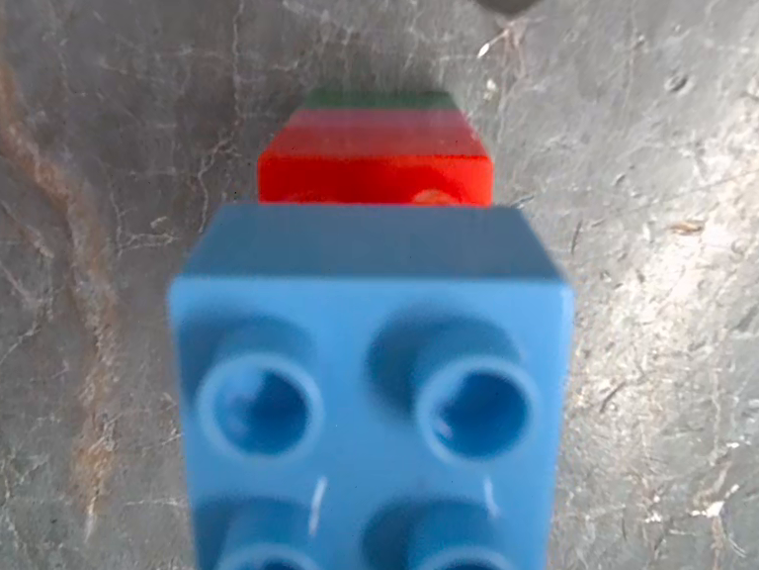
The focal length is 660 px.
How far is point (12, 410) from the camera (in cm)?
17.3
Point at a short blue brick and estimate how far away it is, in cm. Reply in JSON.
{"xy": [369, 329], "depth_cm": 5.6}
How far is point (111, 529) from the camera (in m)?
0.186
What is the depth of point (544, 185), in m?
0.148
